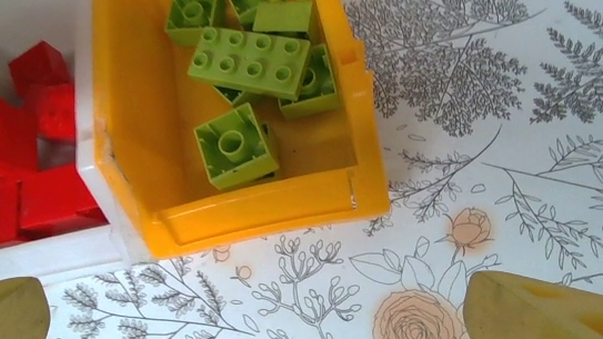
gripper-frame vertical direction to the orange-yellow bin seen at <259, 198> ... down
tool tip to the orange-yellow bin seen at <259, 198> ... 11 centimetres
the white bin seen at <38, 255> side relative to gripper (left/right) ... left
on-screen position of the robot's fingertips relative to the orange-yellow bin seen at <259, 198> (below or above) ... below
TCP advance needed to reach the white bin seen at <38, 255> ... 11 centimetres
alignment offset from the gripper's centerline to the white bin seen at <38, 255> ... left by 11 centimetres; down by 9 centimetres
